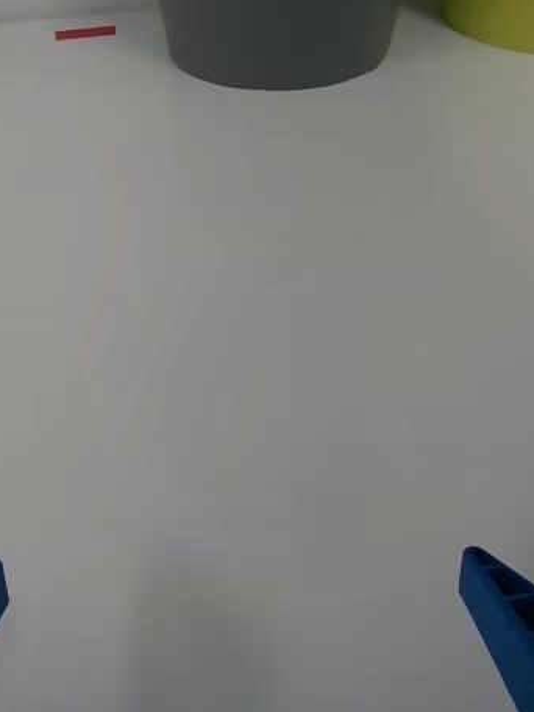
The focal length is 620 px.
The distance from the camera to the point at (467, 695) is 5.8 inches.
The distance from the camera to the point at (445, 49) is 17.5 inches.
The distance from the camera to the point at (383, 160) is 13.2 inches.
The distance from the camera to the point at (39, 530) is 7.0 inches.
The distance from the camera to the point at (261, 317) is 9.7 inches.
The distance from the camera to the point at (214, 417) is 8.2 inches.
